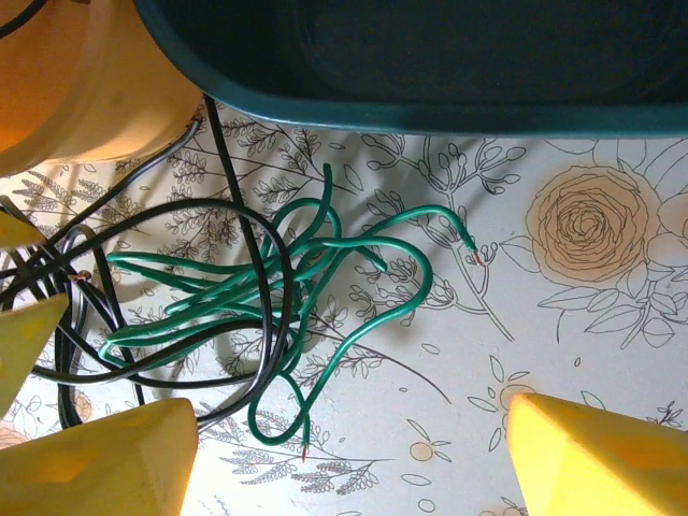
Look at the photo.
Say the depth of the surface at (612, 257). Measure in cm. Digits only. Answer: 13.7
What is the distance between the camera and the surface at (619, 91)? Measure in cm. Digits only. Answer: 12.7
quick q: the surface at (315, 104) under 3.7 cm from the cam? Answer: No.
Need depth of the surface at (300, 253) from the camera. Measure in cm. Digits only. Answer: 15.3
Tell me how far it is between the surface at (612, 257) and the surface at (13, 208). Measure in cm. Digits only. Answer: 24.9
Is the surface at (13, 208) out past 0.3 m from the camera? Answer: No.
